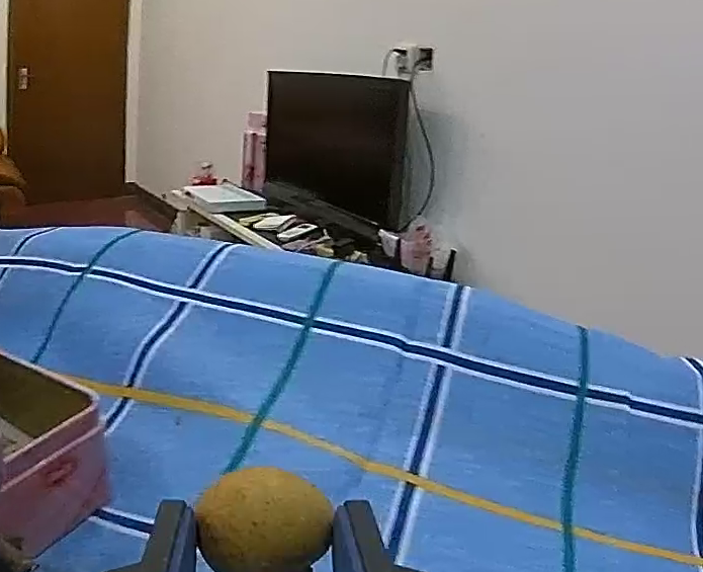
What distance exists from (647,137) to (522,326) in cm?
111.6

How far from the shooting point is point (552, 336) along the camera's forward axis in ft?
1.10

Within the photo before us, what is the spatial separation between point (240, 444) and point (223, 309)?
101 mm

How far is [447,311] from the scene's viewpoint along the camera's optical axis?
34.9cm

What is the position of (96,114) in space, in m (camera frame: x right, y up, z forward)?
(-1.783, 1.276, 4.096)

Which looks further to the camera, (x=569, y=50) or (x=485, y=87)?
(x=485, y=87)

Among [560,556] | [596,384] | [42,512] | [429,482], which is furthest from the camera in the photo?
[596,384]

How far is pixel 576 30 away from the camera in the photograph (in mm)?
1346

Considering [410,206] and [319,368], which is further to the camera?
[410,206]

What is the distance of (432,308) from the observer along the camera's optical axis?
13.88 inches

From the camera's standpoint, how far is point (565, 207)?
1.44m

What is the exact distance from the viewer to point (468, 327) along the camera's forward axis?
340 millimetres

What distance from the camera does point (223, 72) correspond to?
294.5cm

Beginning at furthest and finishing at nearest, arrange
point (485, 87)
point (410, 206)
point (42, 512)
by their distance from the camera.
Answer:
1. point (410, 206)
2. point (485, 87)
3. point (42, 512)

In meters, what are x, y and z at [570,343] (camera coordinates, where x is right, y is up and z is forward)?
(0.123, -0.029, 0.331)

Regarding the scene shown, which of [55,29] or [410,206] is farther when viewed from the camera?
[55,29]

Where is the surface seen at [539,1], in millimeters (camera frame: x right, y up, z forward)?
(495, 727, 1420)

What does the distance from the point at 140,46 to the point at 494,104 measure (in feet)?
10.83

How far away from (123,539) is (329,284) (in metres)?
0.20

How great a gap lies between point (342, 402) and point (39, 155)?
434.3cm

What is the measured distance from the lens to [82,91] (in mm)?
3986

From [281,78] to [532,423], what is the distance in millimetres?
2068

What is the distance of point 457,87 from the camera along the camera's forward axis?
1.69 m
